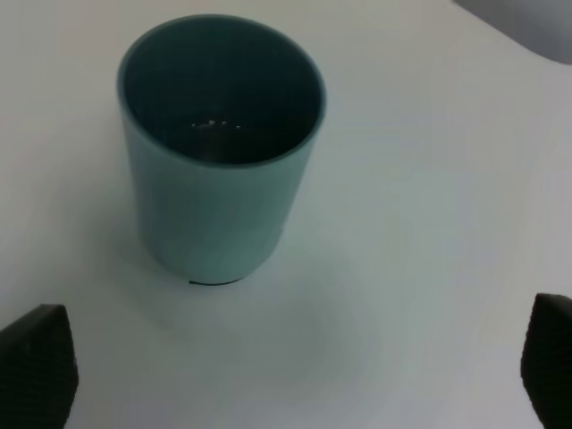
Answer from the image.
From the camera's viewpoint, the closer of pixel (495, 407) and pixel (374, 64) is pixel (495, 407).
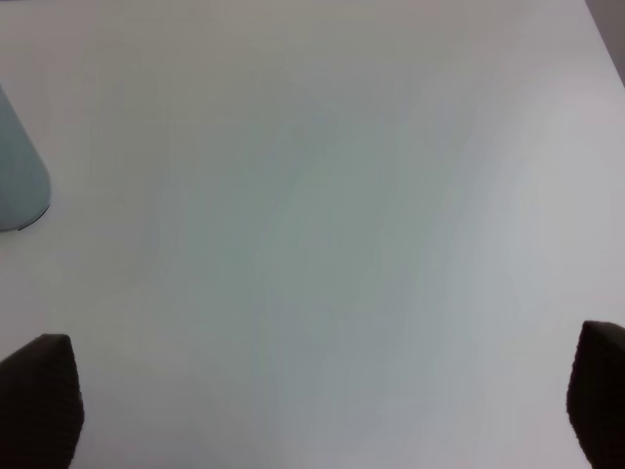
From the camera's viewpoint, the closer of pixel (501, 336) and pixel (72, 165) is pixel (501, 336).
